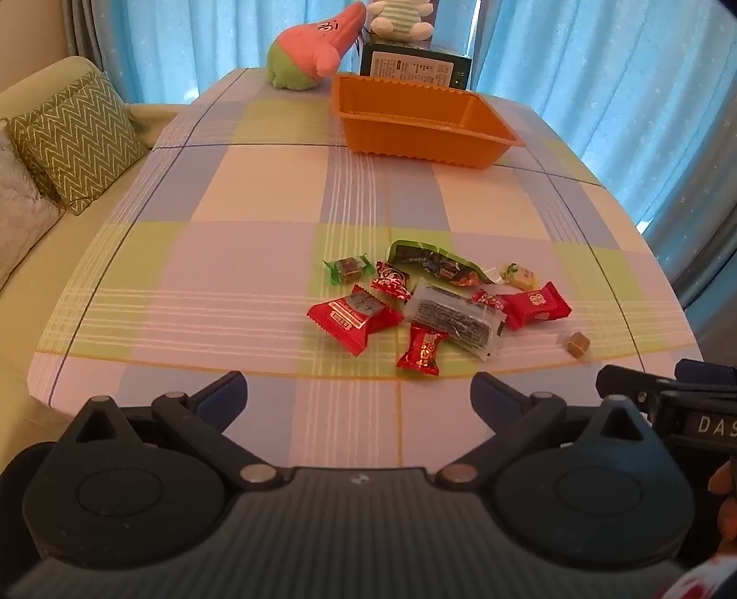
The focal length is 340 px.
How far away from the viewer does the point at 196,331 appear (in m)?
0.27

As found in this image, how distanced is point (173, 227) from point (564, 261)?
46.1 cm

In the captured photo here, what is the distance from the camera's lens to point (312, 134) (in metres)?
0.48

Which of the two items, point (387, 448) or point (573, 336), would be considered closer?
point (387, 448)

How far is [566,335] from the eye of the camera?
11.94 inches

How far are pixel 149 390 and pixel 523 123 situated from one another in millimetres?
817

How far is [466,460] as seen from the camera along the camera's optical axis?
0.06 meters

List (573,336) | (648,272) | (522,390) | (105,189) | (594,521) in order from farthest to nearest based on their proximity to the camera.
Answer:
(105,189), (648,272), (573,336), (522,390), (594,521)

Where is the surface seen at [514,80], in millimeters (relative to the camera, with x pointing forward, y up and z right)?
(767, 596, 437)

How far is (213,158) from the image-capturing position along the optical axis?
1.389ft

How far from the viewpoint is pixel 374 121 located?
392 millimetres

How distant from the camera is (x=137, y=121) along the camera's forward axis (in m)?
0.94

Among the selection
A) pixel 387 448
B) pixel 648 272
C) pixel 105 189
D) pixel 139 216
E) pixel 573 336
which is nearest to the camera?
pixel 387 448

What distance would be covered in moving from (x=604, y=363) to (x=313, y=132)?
1.630 feet

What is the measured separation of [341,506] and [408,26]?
26.46 inches

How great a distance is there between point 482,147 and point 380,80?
23.0 cm

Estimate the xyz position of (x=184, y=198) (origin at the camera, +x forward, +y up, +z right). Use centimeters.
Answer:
(36.7, 11.2, -21.2)

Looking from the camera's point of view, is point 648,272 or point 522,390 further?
point 648,272

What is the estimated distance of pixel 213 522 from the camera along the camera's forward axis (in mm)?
44

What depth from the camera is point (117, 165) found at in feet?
2.88

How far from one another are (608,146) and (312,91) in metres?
0.90

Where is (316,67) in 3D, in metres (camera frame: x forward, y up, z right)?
(0.543, 0.420, -0.082)

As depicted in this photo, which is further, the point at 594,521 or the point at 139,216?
the point at 139,216
